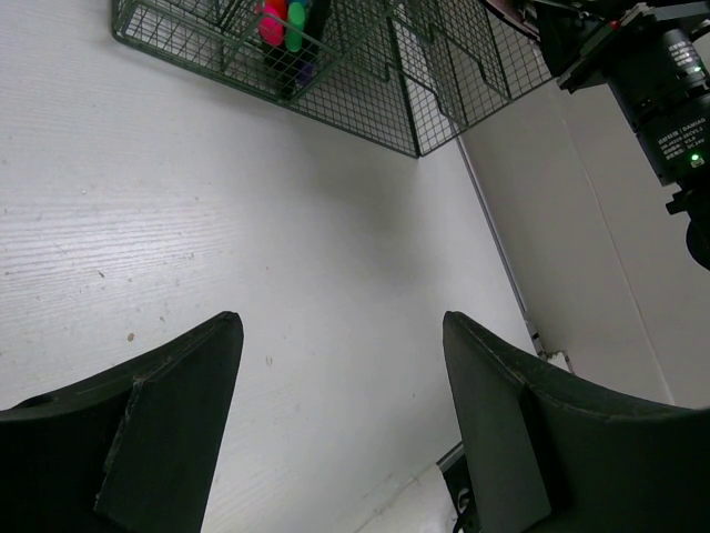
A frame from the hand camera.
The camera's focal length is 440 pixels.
depth to the surface at [165, 421]: 3.6 inches
the surface at [252, 181] to the surface at [165, 421] straight line: 13.1 inches
sensor-to-surface at [272, 475] distance: 12.9 inches
the surface at [252, 181] depth: 15.7 inches
the surface at [620, 368] range from camera: 26.5 inches
